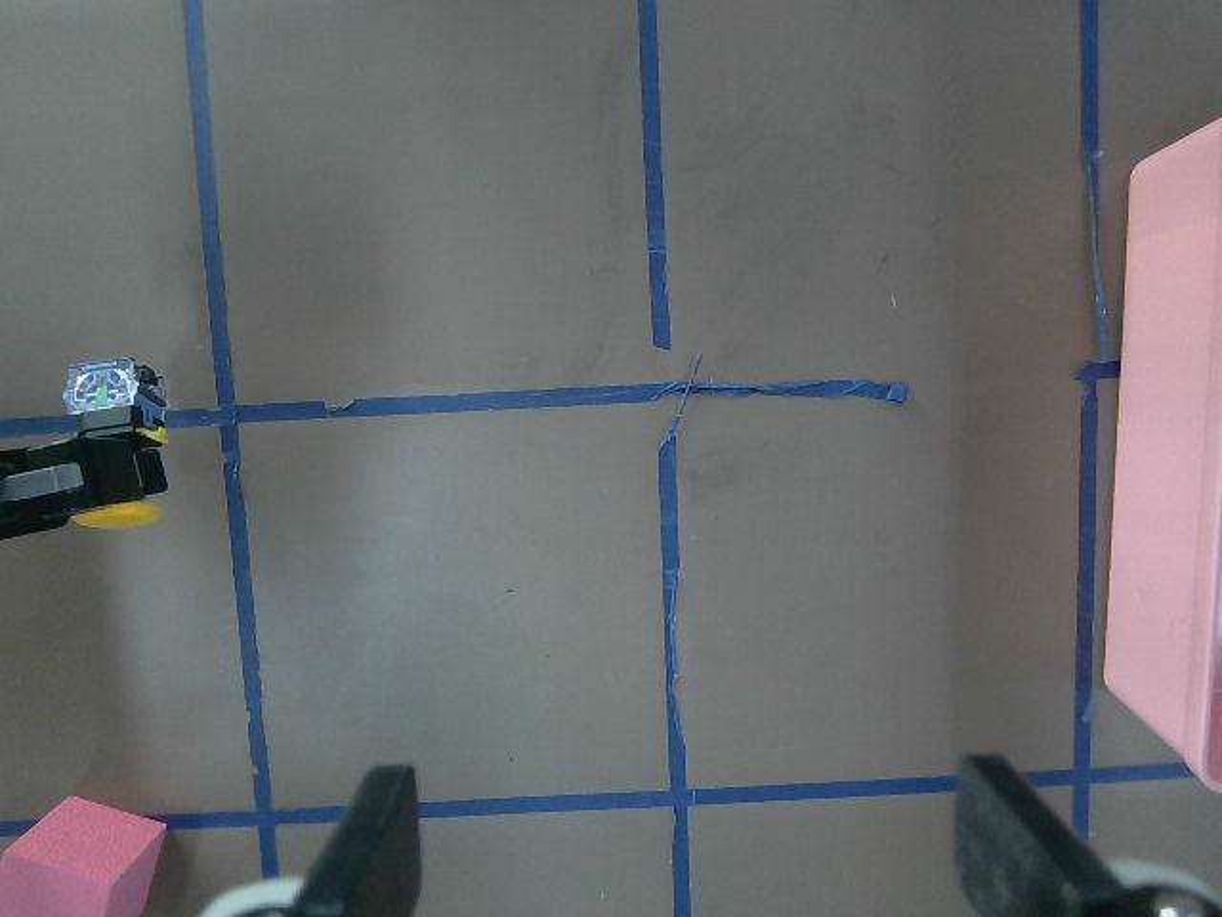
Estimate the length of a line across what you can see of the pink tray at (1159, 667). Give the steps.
Actual size ≈ 29.6 cm
Opposite edges: (1162, 151), (1162, 736)
Size in pixels = 736 − 151 = 585 px
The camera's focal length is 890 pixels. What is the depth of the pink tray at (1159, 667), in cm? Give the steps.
Depth = focal length × actual size ÷ size in pixels = 890 × 29.6 ÷ 585 = 45.0 cm
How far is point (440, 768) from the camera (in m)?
0.51
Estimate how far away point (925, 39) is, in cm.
47.5
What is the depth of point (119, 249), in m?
0.48
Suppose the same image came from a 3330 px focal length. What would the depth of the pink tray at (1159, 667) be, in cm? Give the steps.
Depth = focal length × actual size ÷ size in pixels = 3330 × 29.6 ÷ 585 = 168.5 cm
